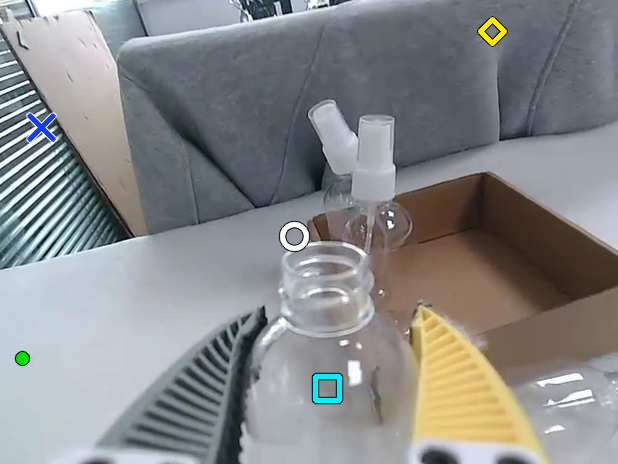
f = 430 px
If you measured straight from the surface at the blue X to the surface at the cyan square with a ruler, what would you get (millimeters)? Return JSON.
{"result_mm": 1018}
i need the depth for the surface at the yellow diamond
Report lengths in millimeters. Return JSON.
{"result_mm": 345}
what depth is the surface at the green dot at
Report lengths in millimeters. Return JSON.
{"result_mm": 351}
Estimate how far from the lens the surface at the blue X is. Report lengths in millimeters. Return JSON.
{"result_mm": 906}
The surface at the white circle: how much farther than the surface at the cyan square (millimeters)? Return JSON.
{"result_mm": 325}
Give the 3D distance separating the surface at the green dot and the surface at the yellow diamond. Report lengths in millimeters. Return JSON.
{"result_mm": 456}
